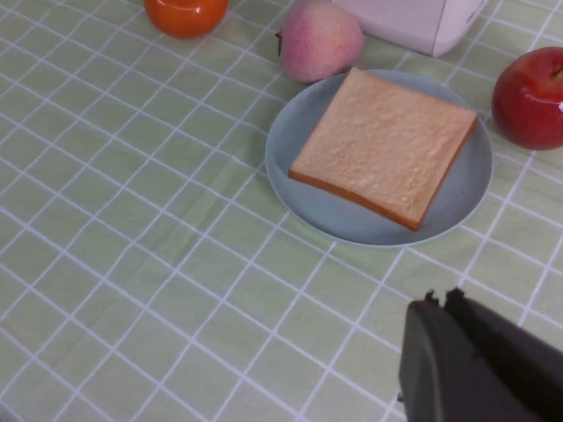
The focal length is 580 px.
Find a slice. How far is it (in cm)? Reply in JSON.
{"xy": [377, 156], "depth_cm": 47.1}
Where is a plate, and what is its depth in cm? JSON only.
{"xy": [329, 213], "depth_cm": 48.8}
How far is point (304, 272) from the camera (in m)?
0.47
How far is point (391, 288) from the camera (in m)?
0.45
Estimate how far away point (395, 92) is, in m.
0.50
